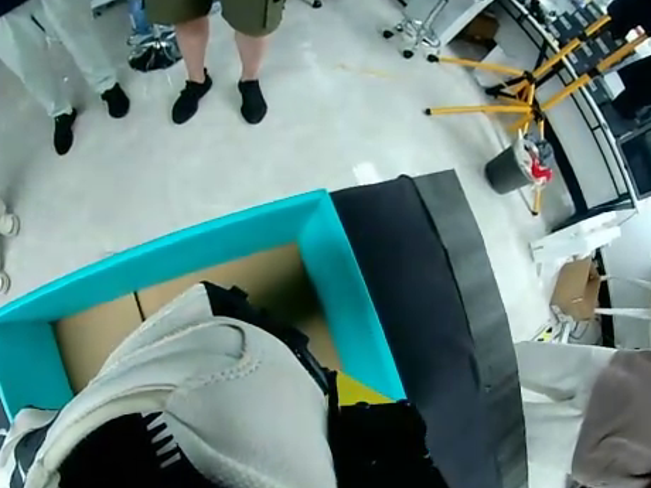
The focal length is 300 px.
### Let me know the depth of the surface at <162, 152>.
about 44.3in

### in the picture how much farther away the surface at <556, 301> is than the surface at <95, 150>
about 17.2in

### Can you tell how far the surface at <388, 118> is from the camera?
about 58.0in

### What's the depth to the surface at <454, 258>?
about 17.2in

